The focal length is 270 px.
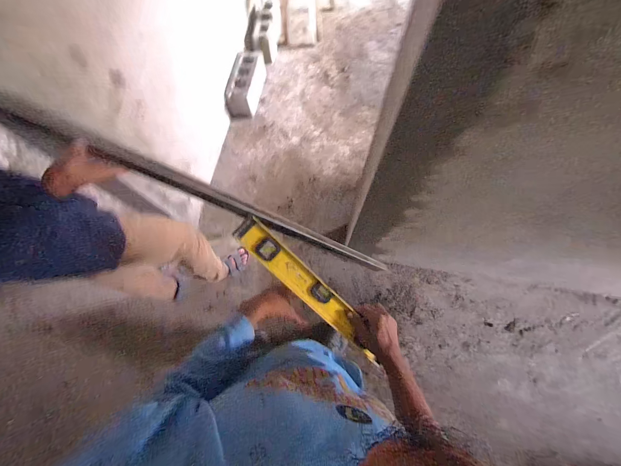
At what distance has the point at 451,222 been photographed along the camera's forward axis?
4.720 feet

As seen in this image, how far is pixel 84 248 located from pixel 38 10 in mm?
625

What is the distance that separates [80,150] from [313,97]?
65.86 inches

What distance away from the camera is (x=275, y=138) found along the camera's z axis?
5.865ft

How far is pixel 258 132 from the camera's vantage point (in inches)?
71.11

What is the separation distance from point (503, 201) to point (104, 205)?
1.684 meters

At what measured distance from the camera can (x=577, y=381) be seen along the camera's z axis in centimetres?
135.4

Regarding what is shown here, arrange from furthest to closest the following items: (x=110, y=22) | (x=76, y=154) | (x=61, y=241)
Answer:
(x=110, y=22) > (x=61, y=241) > (x=76, y=154)

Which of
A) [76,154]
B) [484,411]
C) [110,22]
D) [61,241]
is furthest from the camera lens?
[484,411]

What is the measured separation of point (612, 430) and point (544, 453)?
422 millimetres

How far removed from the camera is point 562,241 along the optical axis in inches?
52.44

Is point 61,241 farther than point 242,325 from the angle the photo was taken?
Yes

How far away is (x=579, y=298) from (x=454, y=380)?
783 mm

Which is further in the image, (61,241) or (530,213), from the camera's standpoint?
(530,213)

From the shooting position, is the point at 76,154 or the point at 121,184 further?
the point at 121,184

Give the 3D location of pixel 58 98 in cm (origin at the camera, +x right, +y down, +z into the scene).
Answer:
(-71.4, -38.2, 75.3)

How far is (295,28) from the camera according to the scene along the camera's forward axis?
192.2 cm

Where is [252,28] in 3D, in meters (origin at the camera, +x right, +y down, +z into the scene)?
(-0.400, -1.406, 1.830)

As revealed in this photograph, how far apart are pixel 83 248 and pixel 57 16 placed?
25.32 inches

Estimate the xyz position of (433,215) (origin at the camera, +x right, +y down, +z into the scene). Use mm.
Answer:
(624, -87, 1345)

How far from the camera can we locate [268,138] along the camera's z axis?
1794 millimetres

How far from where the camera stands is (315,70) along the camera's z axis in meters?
1.922

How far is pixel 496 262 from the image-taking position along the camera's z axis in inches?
57.41
